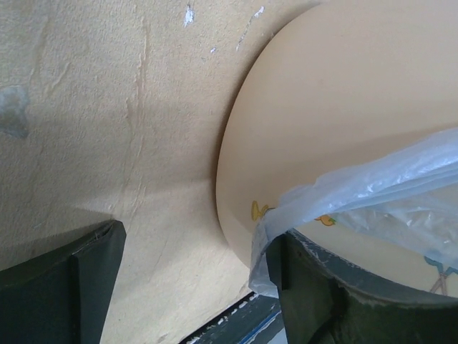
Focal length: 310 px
[request] How far does the bag near (424, 198) lie from the point of view of this shot?
[reply] 104 millimeters
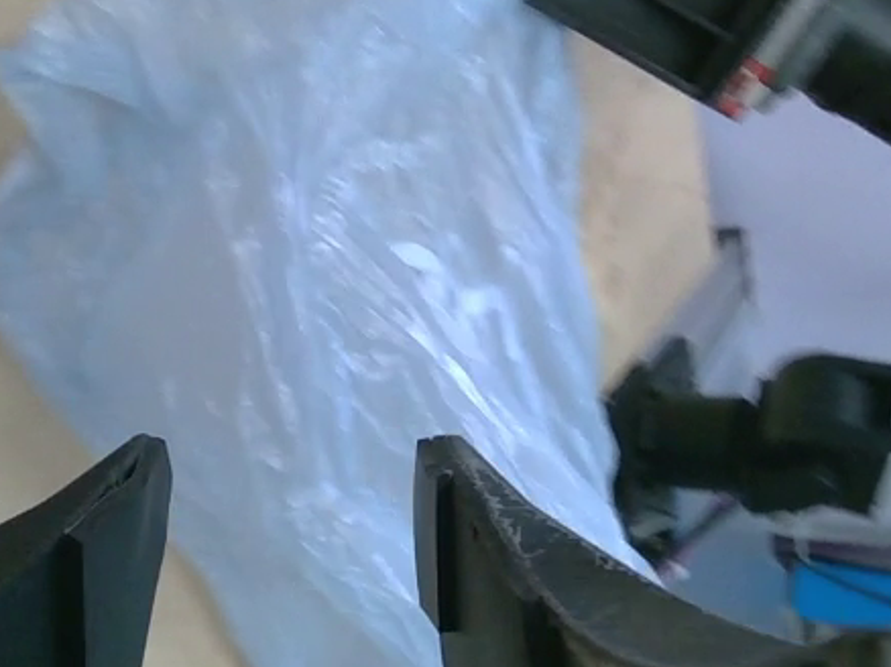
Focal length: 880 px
[request] How far does the trash bag near (279, 279) lie from the point of view of this shot?
[reply] 244 millimeters
